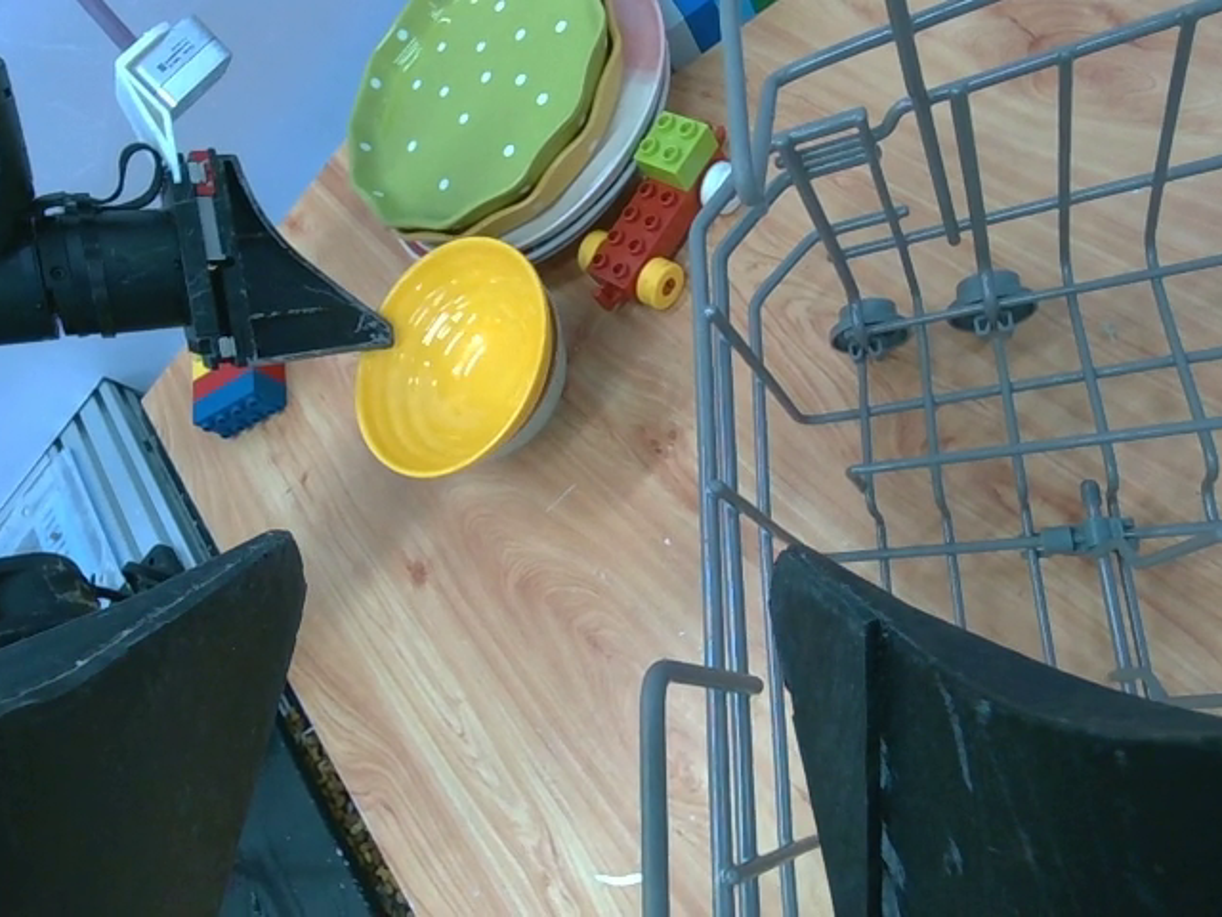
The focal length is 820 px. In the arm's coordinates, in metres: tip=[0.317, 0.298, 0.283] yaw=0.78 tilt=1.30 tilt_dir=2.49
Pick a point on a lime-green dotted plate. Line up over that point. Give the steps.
Lime-green dotted plate: pixel (487, 65)
Where the gripper would land: (719, 639)
Gap right in the picture ≈ -0.143 m
Gap up in the picture ≈ 0.372 m
Picture right, in the arm's axes = (cos(yaw), sin(yaw)) = (cos(0.78), sin(0.78)) = (0.711, 0.703)
Picture up, in the arm's axes = (-sin(yaw), cos(yaw)) = (-0.703, 0.711)
Move = gap right × picture right + gap up × picture up = -0.143 × (0.711, 0.703) + 0.372 × (-0.703, 0.711) = (-0.363, 0.164) m
Goal = tip + move = (0.317, 0.298) + (-0.363, 0.164) = (-0.046, 0.462) m
Length of the move = √((-0.363)² + 0.164²) = 0.398 m
Lined up before the move (within 0.02 m)? 0.398 ≥ 0.02, so no
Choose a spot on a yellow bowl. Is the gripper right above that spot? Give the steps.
Yellow bowl: pixel (447, 390)
Where the gripper would land: (719, 639)
Gap right in the picture ≈ -0.170 m
Gap up in the picture ≈ 0.161 m
Picture right, in the arm's axes = (cos(yaw), sin(yaw)) = (cos(0.78), sin(0.78)) = (0.711, 0.703)
Picture up, in the arm's axes = (-sin(yaw), cos(yaw)) = (-0.703, 0.711)
Move = gap right × picture right + gap up × picture up = -0.170 × (0.711, 0.703) + 0.161 × (-0.703, 0.711) = (-0.234, -0.005) m
Goal = tip + move = (0.317, 0.298) + (-0.234, -0.005) = (0.083, 0.293) m
Length of the move = √((-0.234)² + (-0.005)²) = 0.234 m
Lined up (within 0.02 m)? 0.234 ≥ 0.02, so no
